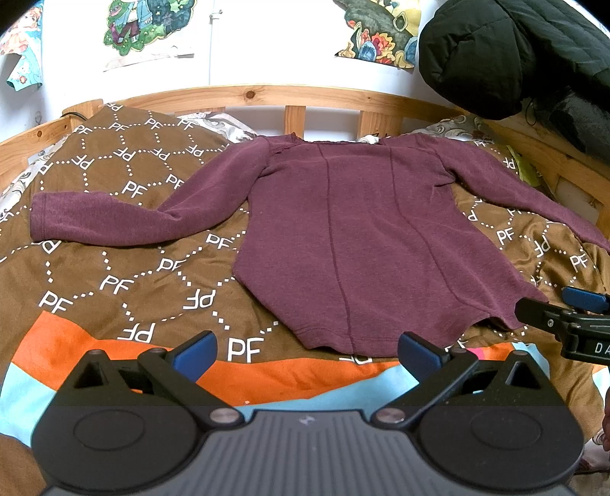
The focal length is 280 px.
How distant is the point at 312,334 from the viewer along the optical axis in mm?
241

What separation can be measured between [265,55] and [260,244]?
529 mm

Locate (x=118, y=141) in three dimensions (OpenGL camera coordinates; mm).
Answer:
(-307, 199, -350)

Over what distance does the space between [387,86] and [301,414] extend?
809 millimetres

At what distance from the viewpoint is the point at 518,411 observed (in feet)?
0.161

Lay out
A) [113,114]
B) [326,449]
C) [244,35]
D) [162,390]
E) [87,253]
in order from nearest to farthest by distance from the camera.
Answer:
[326,449]
[162,390]
[87,253]
[113,114]
[244,35]

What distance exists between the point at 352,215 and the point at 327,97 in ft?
1.208

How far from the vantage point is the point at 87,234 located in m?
0.245

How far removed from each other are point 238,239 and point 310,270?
111mm

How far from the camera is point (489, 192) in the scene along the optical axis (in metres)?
0.422

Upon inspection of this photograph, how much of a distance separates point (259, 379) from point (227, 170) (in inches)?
13.10

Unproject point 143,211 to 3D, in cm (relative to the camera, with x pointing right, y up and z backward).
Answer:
(-19.8, 6.4, -29.4)

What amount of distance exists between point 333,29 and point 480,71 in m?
0.389

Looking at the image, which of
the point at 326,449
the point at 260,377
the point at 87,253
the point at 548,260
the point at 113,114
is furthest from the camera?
the point at 113,114

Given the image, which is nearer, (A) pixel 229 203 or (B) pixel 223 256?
(B) pixel 223 256

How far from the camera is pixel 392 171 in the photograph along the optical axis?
1.549 feet

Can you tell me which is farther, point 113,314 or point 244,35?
point 244,35

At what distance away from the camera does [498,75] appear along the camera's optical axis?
0.344m

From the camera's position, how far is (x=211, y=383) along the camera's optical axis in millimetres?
200

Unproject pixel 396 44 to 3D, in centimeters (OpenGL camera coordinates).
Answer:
(23.8, 59.7, -56.9)

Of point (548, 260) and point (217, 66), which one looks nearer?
point (548, 260)

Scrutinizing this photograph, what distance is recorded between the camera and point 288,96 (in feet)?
1.856

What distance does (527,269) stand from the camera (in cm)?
32.3
